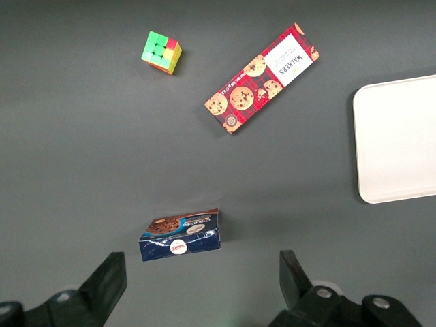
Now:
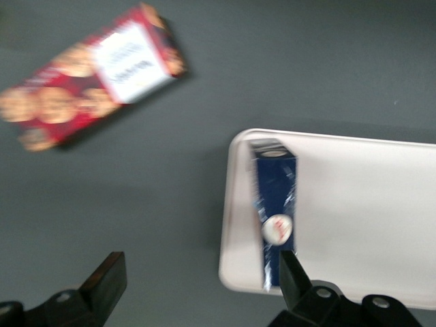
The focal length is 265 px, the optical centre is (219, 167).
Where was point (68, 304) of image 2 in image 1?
on the gripper
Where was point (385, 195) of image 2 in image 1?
out of view
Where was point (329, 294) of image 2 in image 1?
on the gripper
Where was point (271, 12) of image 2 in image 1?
out of view
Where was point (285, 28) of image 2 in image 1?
out of view
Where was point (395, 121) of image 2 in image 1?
out of view
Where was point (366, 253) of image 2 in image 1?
out of view
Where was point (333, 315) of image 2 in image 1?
on the gripper
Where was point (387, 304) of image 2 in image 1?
on the gripper
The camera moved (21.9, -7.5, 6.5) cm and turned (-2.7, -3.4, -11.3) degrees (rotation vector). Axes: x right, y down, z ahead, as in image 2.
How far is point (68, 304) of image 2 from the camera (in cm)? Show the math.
Same point in image 1: it moves with the camera, so can't triangulate
Depth by eye ≈ 10.0 cm
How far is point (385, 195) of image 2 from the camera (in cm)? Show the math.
Same point in image 1: out of view, so can't triangulate
Depth by eye ≈ 36.2 cm
